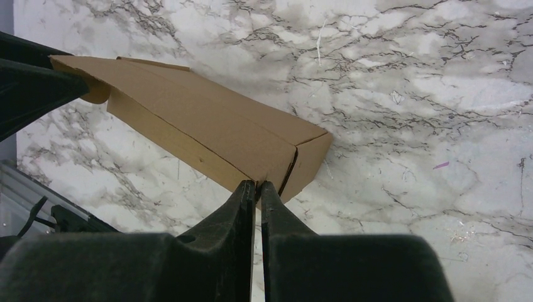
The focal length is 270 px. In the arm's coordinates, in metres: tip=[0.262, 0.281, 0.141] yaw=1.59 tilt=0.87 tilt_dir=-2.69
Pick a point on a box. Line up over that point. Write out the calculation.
Box: at (239, 139)
Going straight down, the gripper lands at: (290, 173)
Gap right in the image ≈ -0.022 m
Gap up in the image ≈ 0.024 m
Image right, in the arm's axes = (cos(yaw), sin(yaw)) = (cos(1.59), sin(1.59)) = (-0.019, 1.000)
Image up, in the arm's axes = (-sin(yaw), cos(yaw)) = (-1.000, -0.019)
Move = gap right * image right + gap up * image up = -0.022 * (-0.019, 1.000) + 0.024 * (-1.000, -0.019) = (-0.024, -0.022) m
Goal = tip + move = (0.262, 0.281) + (-0.024, -0.022) = (0.238, 0.259) m
Distance to move = sqrt((-0.024)^2 + (-0.022)^2) = 0.033 m
Already lined up (within 0.02 m)? 0.033 >= 0.02, so no
